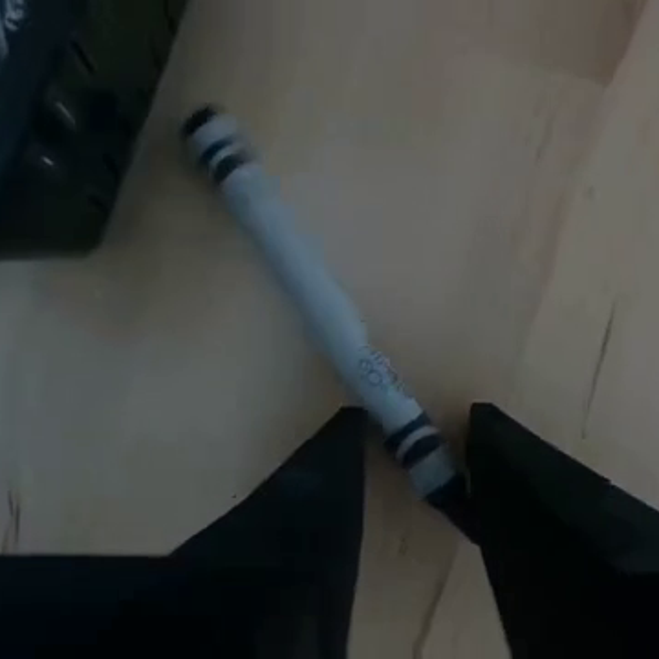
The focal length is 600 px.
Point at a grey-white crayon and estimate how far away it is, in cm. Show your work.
Pixel: (416, 445)
Edges: (198, 114), (460, 511)
Span in the image = √((460 − 198)² + (511 − 114)²) = 476 px
Real span ≈ 8.1 cm
Distance = focal length × real span ÷ span in the image = 600 × 8.1 ÷ 476 = 10.2 cm
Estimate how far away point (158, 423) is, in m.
0.10
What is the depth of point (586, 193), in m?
0.10
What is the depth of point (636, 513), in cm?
6.6
